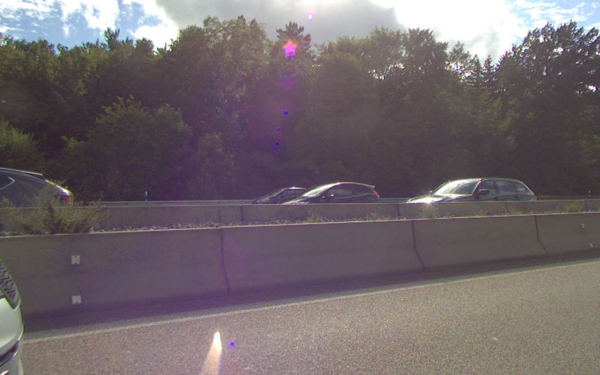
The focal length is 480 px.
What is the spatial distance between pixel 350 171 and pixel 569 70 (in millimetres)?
38458

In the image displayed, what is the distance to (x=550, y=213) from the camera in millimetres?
10640

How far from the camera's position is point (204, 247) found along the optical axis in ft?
20.3

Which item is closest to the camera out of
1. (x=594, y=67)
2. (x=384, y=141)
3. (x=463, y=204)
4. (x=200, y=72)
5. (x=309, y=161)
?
(x=463, y=204)

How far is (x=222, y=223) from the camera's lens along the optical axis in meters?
7.08

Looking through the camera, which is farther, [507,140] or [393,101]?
[507,140]

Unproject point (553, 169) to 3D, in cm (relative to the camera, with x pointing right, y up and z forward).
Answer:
(3646, 257, 7261)

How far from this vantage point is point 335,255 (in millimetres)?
7285

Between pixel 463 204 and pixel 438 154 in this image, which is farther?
pixel 438 154

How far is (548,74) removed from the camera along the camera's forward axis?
6803cm

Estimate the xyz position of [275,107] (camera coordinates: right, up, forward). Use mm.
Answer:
(-2481, 7784, 48575)

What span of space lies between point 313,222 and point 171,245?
2188 millimetres

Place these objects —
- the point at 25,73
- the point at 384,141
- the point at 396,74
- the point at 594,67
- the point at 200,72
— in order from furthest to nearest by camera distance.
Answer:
the point at 594,67
the point at 396,74
the point at 384,141
the point at 200,72
the point at 25,73

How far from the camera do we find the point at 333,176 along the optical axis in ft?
141

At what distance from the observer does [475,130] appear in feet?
230

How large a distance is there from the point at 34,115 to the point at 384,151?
34275 millimetres

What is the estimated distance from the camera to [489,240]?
938cm

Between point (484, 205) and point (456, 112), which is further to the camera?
point (456, 112)

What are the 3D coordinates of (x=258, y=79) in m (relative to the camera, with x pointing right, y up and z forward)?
(-4.32, 10.66, 49.47)

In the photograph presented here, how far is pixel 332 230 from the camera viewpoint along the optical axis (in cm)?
737

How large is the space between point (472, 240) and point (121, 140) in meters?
29.2

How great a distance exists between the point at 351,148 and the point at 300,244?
44.2m

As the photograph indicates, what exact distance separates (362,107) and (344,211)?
4262 centimetres
